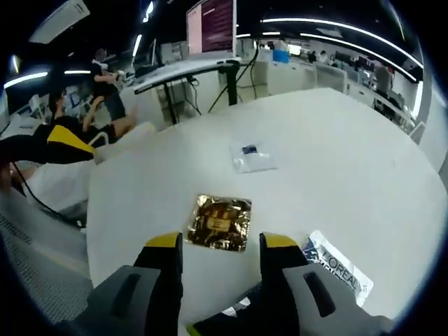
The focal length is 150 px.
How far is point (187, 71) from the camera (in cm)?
26.2
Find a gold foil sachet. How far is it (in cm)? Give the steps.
Pixel: (220, 223)
Opposite edges: (192, 218), (249, 226)
Apparent size = sqrt((249 - 192)^2 + (226 - 218)^2) = 58 px
Actual size: about 6.1 cm
Depth = focal length * actual size / apparent size = 150 * 6.1 / 58 = 15.8 cm
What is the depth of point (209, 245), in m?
0.13
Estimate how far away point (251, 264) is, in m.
0.12
